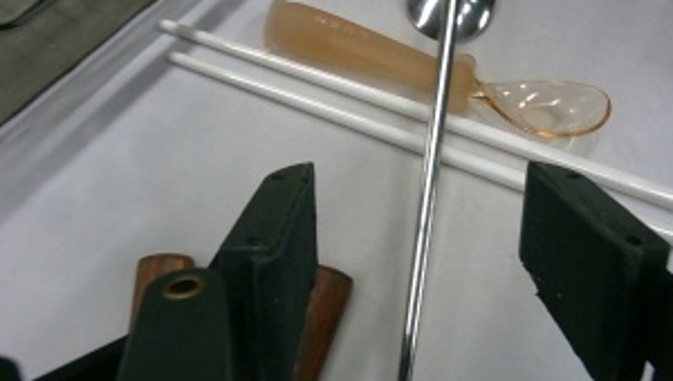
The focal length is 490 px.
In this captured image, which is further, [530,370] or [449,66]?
[449,66]

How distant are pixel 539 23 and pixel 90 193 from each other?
0.610 feet

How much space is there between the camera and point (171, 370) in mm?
54

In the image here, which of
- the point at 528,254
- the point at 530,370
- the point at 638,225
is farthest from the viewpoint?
the point at 530,370

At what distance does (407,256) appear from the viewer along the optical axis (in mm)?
163

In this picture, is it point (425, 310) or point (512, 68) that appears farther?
point (512, 68)

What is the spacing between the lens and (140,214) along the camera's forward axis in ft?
0.54

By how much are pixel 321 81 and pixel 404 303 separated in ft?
0.28

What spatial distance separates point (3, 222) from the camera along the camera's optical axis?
0.16 metres

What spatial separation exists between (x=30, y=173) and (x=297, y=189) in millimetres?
119

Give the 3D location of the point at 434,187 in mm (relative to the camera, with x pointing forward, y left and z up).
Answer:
(170, -35, 1)

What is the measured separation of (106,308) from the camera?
0.503ft

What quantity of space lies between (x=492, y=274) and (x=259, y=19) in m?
0.13

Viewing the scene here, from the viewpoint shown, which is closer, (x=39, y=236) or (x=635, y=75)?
(x=39, y=236)

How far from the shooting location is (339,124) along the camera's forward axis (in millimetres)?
179

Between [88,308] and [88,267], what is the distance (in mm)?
12

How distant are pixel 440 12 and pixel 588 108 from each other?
0.229 ft

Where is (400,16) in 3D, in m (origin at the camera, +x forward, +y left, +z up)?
(0.197, -0.027, 0.072)

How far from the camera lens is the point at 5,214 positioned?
16.1cm

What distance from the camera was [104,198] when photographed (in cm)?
16.5

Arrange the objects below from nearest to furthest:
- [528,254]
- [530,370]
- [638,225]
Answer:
[638,225] → [528,254] → [530,370]

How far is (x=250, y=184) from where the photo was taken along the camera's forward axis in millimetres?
169

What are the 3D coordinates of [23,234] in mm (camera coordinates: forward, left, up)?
(159, 96, -13)
